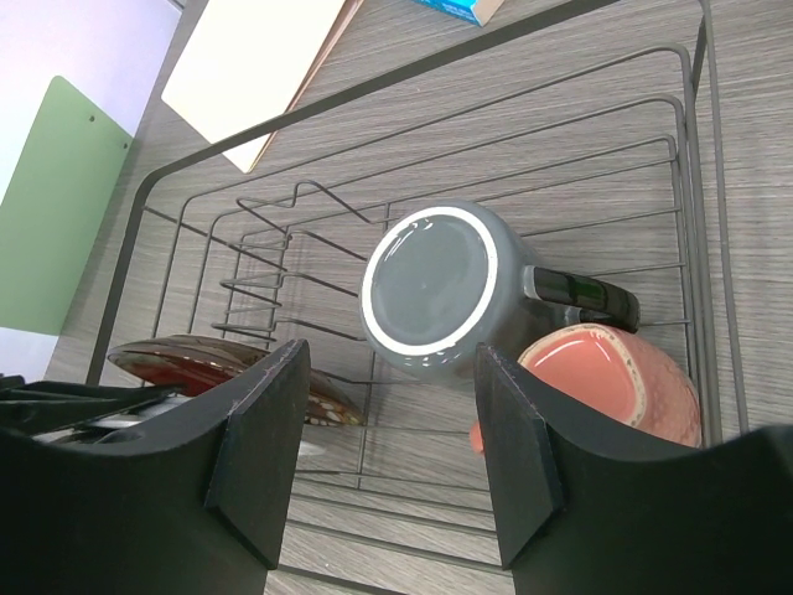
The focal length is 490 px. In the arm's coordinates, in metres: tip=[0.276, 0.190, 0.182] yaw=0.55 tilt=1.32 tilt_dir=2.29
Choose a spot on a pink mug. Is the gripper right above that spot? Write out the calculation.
Pink mug: pixel (599, 365)
Spot straight below the gripper: (555, 422)
Offset right in the image ≈ 0.051 m
Offset up in the image ≈ 0.001 m
Image right, in the arm's axes = (cos(yaw), sin(yaw)) = (cos(0.55), sin(0.55)) = (0.853, 0.523)
Image up, in the arm's axes = (-sin(yaw), cos(yaw)) = (-0.523, 0.853)
Move = offset right * image right + offset up * image up = 0.051 * (0.853, 0.523) + 0.001 * (-0.523, 0.853) = (0.043, 0.028) m
Target = tip + move = (0.276, 0.190) + (0.043, 0.028) = (0.319, 0.218) m
Length of the move = sqrt(0.043^2 + 0.028^2) = 0.051 m
Lined up (within 0.02 m)? 0.051 >= 0.02, so no
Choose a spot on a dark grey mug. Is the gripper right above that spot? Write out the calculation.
Dark grey mug: pixel (452, 282)
Spot straight below the gripper: (555, 422)
Offset right in the image ≈ -0.004 m
Offset up in the image ≈ 0.047 m
Image right, in the arm's axes = (cos(yaw), sin(yaw)) = (cos(0.55), sin(0.55)) = (0.853, 0.523)
Image up, in the arm's axes = (-sin(yaw), cos(yaw)) = (-0.523, 0.853)
Move = offset right * image right + offset up * image up = -0.004 * (0.853, 0.523) + 0.047 * (-0.523, 0.853) = (-0.028, 0.038) m
Target = tip + move = (0.276, 0.190) + (-0.028, 0.038) = (0.248, 0.228) m
Length of the move = sqrt((-0.028)^2 + 0.038^2) = 0.047 m
Lined up (within 0.02 m)? 0.047 >= 0.02, so no
